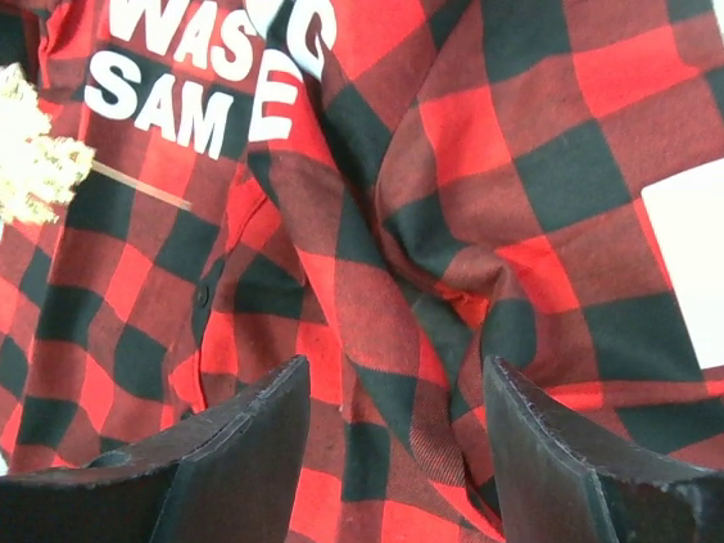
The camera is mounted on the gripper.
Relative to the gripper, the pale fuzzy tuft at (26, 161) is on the left.
